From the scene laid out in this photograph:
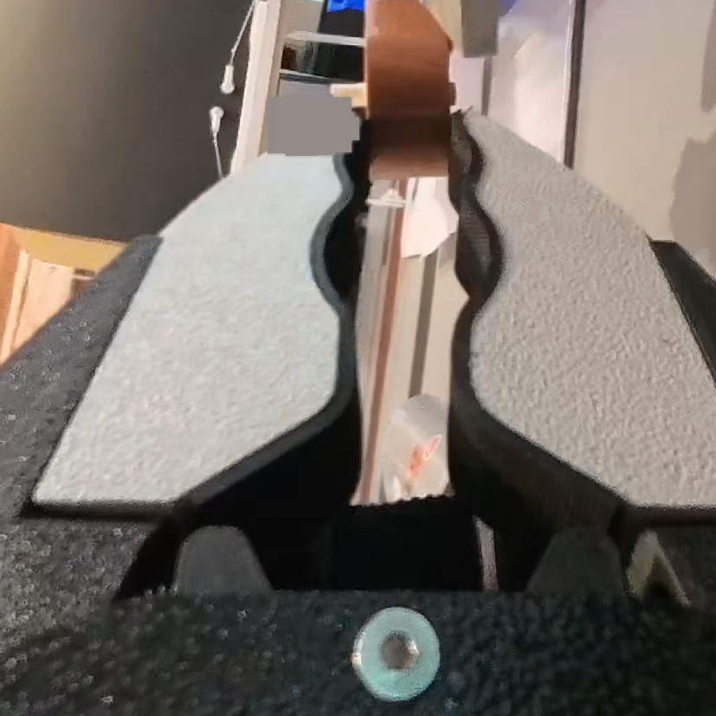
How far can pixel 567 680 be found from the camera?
0.177 ft

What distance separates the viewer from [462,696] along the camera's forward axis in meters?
0.054

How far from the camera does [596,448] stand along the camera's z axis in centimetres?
7.0

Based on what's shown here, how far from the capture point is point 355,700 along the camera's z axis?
55mm

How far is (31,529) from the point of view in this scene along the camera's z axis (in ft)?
0.225

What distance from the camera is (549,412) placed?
0.073 meters

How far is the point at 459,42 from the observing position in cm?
10.9

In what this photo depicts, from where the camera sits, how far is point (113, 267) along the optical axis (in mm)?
91

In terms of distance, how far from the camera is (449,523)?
133 mm
